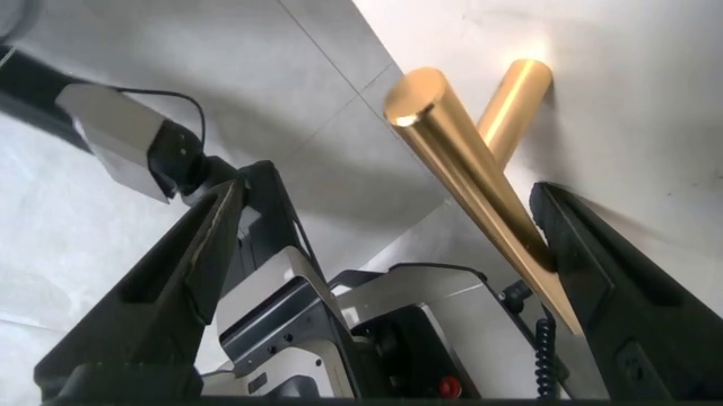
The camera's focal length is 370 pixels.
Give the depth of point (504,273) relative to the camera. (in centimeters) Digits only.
80.5
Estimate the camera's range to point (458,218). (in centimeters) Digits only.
93.0
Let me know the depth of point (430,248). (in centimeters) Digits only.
93.1
